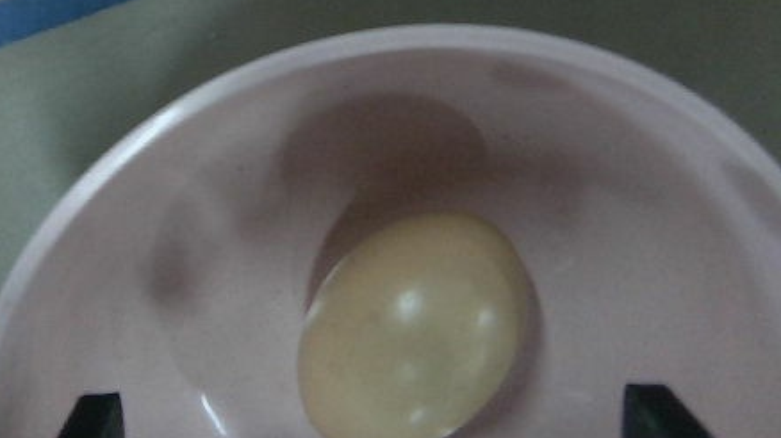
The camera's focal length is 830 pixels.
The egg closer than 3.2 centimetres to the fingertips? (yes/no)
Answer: yes
